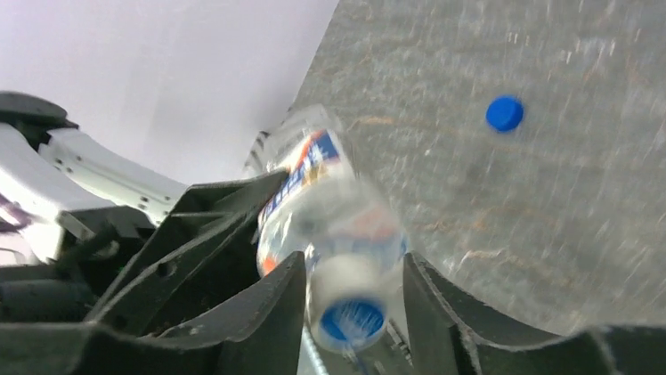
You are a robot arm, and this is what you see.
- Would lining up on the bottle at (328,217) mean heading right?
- no
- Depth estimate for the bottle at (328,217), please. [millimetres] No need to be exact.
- 160 mm
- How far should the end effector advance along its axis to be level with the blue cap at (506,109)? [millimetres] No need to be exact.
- 194 mm
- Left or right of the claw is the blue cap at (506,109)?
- right
